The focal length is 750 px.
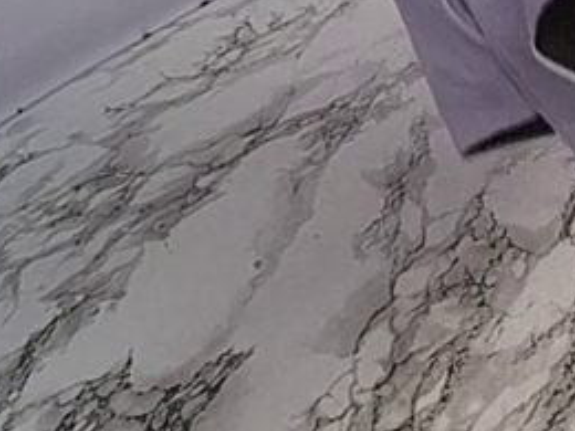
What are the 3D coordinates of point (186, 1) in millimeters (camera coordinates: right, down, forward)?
(-88, -198, 664)

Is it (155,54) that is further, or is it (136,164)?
(155,54)

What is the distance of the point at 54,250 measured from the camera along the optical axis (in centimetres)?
41.0

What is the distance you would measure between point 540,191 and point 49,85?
1.288 feet

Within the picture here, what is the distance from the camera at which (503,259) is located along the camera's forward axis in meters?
0.348

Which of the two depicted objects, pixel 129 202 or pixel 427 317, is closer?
pixel 427 317

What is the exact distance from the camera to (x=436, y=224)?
1.228 feet

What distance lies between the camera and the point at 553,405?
281 mm

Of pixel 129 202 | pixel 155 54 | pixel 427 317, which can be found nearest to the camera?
pixel 427 317

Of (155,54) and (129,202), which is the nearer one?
(129,202)

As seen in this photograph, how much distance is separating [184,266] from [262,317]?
0.059 metres

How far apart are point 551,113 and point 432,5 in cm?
4.6

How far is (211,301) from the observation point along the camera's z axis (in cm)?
35.8

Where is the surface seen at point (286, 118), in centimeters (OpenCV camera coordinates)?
(0.0, -6.2, 47.5)

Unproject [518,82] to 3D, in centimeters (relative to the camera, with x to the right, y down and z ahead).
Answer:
(6.6, -3.8, 20.5)

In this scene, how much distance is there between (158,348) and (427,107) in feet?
0.755

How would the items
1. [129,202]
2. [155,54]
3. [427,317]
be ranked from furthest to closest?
[155,54] > [129,202] > [427,317]

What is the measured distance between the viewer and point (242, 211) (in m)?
0.409

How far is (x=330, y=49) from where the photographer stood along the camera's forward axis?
21.15 inches

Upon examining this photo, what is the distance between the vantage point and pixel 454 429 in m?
0.282

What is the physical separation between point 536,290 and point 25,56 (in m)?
0.444

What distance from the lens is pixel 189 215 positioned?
413 mm

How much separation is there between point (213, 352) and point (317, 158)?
0.489ft
